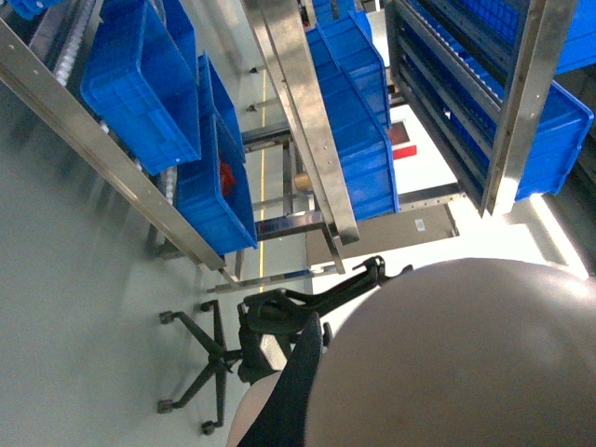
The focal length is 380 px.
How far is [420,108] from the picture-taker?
184.4 centimetres

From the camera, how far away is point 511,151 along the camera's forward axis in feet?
3.648

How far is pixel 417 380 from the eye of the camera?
66 mm

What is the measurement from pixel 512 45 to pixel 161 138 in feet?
3.285

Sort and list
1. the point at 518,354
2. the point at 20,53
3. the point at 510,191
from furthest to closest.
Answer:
the point at 510,191 → the point at 20,53 → the point at 518,354

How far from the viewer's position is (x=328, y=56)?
1.563 meters

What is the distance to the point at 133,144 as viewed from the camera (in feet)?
3.498

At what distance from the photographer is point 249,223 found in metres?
1.669

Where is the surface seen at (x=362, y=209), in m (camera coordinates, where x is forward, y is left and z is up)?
(1.374, -0.201, 0.087)

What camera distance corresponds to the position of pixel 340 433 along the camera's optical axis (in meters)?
0.069

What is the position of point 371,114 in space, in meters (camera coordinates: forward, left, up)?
(1.211, -0.205, 0.386)

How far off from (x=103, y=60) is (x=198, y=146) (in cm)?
34.4

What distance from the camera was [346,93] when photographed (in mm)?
1335

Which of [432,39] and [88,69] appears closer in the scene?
[88,69]

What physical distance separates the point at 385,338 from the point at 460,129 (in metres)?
1.647

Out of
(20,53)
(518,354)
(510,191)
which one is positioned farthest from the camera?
(510,191)

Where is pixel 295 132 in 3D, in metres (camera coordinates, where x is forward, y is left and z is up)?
(1.004, 0.033, 0.269)

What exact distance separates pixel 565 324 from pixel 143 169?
4.459 ft

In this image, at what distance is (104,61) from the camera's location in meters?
0.978

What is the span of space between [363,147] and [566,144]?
0.637m

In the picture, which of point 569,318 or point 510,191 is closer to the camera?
point 569,318

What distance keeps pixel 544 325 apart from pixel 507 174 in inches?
51.38

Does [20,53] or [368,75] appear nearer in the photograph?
[20,53]
